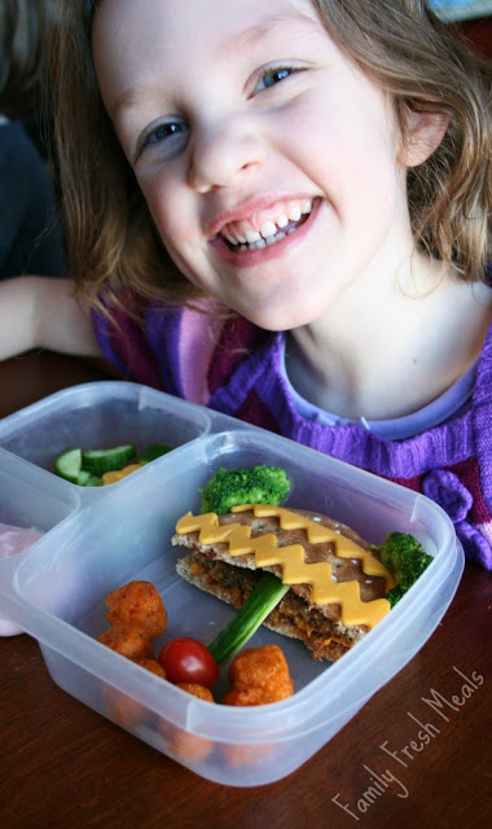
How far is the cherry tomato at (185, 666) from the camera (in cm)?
32.6
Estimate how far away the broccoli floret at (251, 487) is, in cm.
39.4
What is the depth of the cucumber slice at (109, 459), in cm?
45.5
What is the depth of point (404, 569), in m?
0.346
